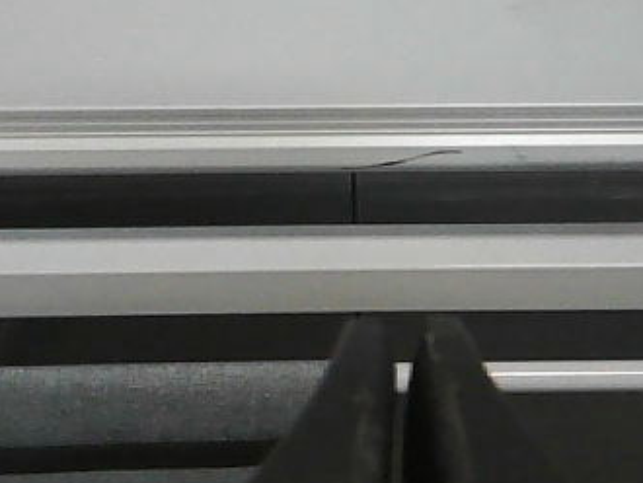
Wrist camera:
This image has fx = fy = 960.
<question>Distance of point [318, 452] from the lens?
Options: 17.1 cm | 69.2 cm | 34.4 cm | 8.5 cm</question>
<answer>8.5 cm</answer>
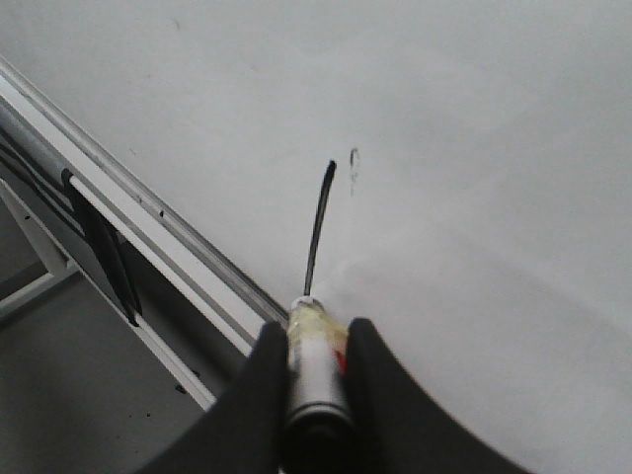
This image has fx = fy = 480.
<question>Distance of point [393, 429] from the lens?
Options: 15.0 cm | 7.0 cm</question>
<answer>7.0 cm</answer>
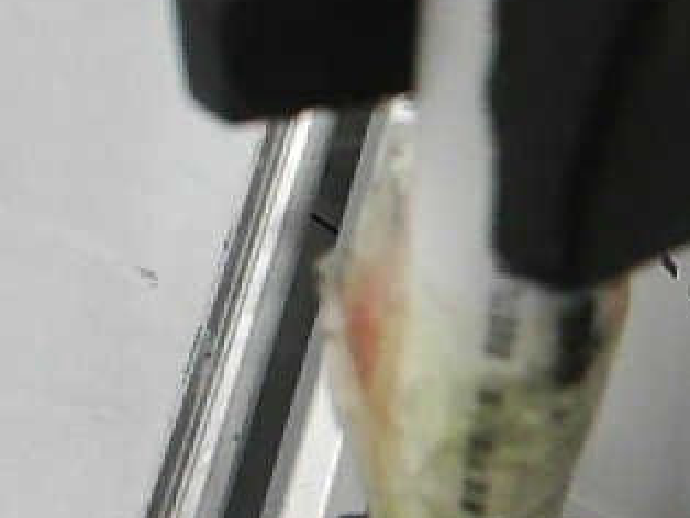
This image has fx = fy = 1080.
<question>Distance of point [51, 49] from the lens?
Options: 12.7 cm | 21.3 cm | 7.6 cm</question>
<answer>21.3 cm</answer>
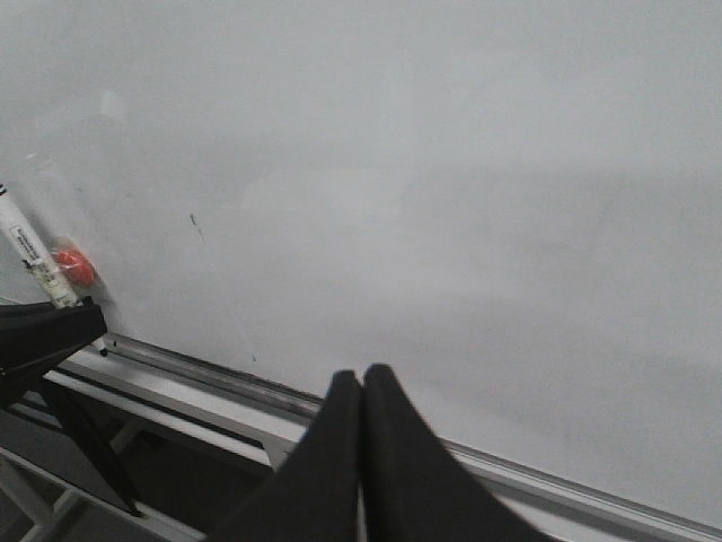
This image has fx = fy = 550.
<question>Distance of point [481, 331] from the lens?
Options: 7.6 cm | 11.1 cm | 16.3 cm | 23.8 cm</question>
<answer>23.8 cm</answer>
